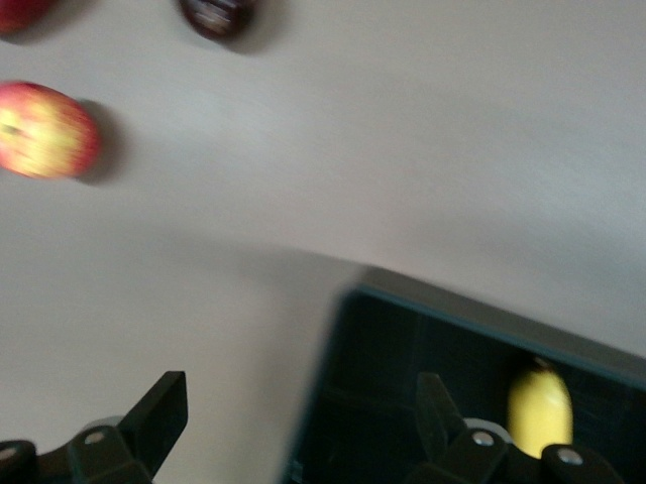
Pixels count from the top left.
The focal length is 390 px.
> The surface at (x=572, y=15) — depth? No need to be exact. Tell me briefly.
Close to 27 centimeters.
> Is the surface at (x=281, y=457) less than 30 centimeters away from where the picture was taken? (yes/no)
no
> From the surface at (x=263, y=353), how far is the surface at (x=281, y=457)? No need to be exact. Tell me briefly.
Best guess: 10 centimeters.
